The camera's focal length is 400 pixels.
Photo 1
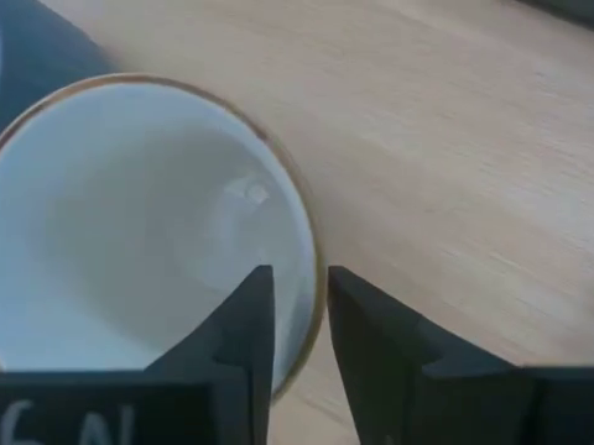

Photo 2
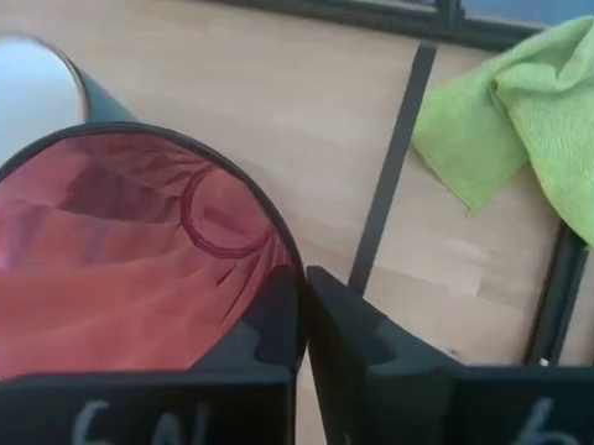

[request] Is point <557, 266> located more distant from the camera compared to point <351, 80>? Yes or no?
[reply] yes
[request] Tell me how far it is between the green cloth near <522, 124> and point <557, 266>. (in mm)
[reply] 132
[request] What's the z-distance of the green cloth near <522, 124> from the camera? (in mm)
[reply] 378
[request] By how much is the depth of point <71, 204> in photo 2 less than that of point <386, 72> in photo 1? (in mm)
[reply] 70
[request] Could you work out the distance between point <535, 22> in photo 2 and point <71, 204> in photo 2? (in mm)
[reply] 448
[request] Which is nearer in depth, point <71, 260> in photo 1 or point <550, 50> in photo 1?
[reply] point <71, 260> in photo 1
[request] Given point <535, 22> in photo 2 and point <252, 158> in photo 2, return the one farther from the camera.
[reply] point <535, 22> in photo 2
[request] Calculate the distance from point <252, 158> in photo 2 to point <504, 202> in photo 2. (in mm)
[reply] 262
